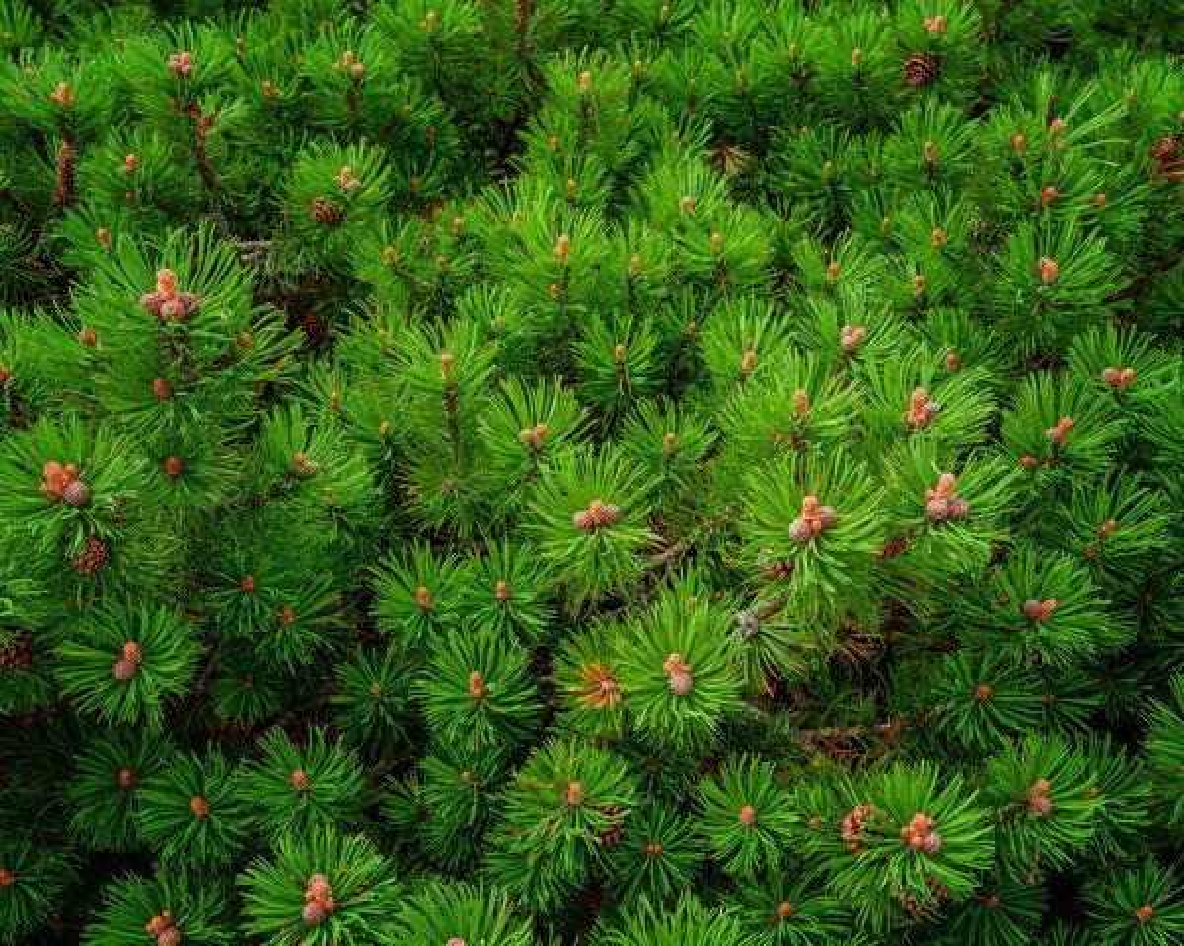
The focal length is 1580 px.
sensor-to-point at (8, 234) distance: 1188 mm
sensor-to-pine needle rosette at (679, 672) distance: 891 mm
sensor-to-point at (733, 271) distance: 1105 mm
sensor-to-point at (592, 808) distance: 939 mm
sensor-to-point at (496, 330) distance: 1054 mm
